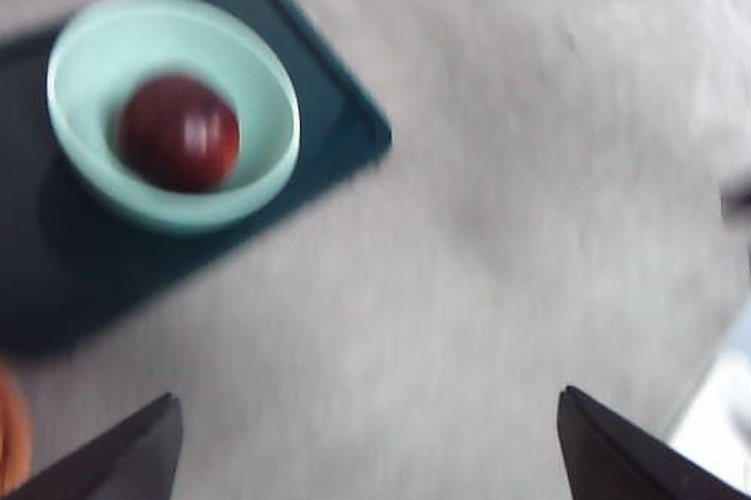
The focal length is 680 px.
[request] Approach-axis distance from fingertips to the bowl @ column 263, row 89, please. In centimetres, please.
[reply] Approximately 28.7 cm.
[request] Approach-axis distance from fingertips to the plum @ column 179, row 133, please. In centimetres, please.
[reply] Approximately 22.7 cm.
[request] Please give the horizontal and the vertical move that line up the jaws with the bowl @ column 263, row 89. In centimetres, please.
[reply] Left: 6.3 cm, up: 2.0 cm.
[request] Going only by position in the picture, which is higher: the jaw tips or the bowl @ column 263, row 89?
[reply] The bowl @ column 263, row 89.
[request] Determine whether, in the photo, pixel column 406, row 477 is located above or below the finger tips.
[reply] Below.
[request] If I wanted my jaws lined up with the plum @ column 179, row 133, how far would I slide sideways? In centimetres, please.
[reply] Left: 9.6 cm.
